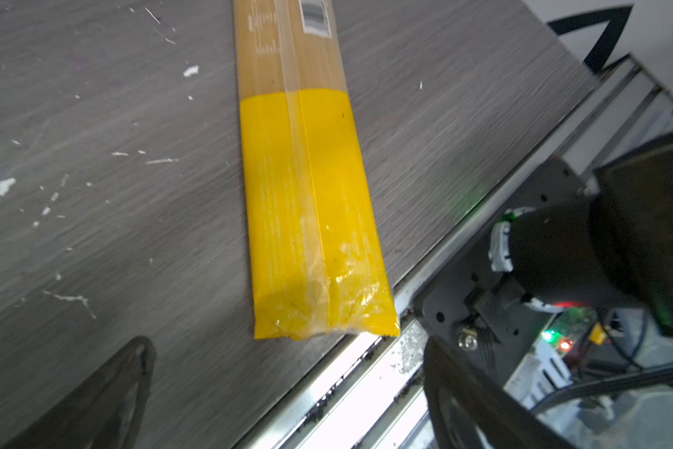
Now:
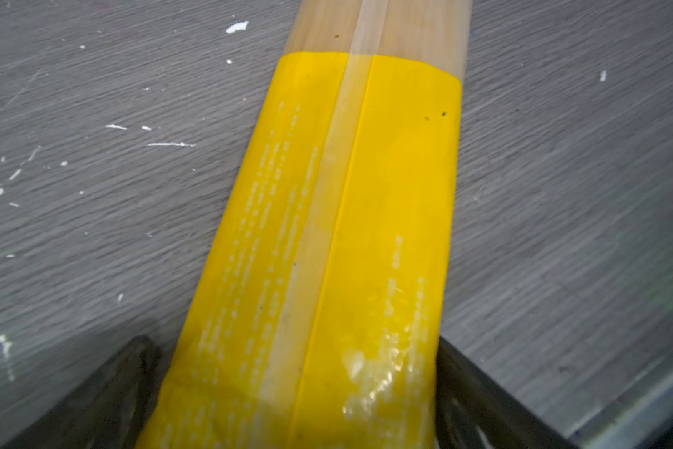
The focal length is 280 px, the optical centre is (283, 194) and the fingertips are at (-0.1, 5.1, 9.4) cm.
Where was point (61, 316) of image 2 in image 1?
[115, 277]
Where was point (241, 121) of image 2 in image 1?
[207, 139]
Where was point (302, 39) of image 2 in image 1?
[251, 86]
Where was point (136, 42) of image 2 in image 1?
[118, 89]
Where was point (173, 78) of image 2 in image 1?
[153, 113]
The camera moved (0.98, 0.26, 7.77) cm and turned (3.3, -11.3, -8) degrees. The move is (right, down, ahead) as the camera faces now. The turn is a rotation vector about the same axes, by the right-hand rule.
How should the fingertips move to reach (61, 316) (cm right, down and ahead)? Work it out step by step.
Match in image 1: (115, 277)
Lens distortion: small
Corrected for the turn = (115, 277) rotated by (-3.3, 11.3, 8) degrees = (171, 267)
Shift in x = 171 - 61 = 110 px
Pixels from centre = 171 - 283 = -112 px
Depth = (focal length · move right - pixels from centre · move ahead) / shift = (280 · 0.98 - (-112) · 7.77) / 110 = (274.4 - (-870.24)) / 110 = 1144.64 / 110 = 10.4 cm
Right of the camera ≈ -8.3 cm
Down from the camera ≈ 4.2 cm
Offset = (right, down, depth) - fingertips = (-8.3, 4.2, 10.4) - (-0.1, 5.1, 9.4) = (-8.2, -0.9, 1.0) cm
Is that point where the fingertips would close? no
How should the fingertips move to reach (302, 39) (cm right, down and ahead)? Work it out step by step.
Match in image 1: (251, 86)
Lens distortion: small
Corrected for the turn = (251, 86) rotated by (-3.3, 11.3, 8) degrees = (320, 104)
Shift in y = 104 - 39 = 65 px
Pixels from centre = 104 - 194 = -90 px
Depth = (focal length · move down - pixels from centre · move ahead) / shift = (280 · 0.26 - (-90) · 7.77) / 65 = (72.8 - (-699.3)) / 65 = 772.1 / 65 = 11.9 cm
Right of the camera ≈ 0.8 cm
Down from the camera ≈ -6.1 cm
Offset = (right, down, depth) - fingertips = (0.8, -6.1, 11.9) - (-0.1, 5.1, 9.4) = (0.9, -11.2, 2.5) cm
Is that point where the fingertips would close? no
